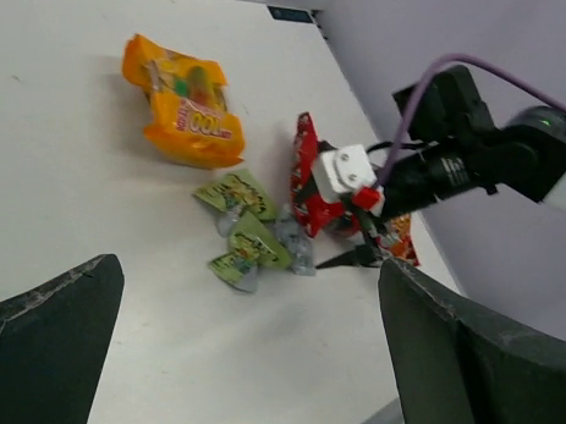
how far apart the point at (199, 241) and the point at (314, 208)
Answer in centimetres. 15.4 cm
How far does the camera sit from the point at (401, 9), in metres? 0.886 m
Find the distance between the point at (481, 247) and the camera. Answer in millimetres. 862 mm
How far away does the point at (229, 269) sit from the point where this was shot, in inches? 22.7 in
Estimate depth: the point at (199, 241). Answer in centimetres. 58.8 cm
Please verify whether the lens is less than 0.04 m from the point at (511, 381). No
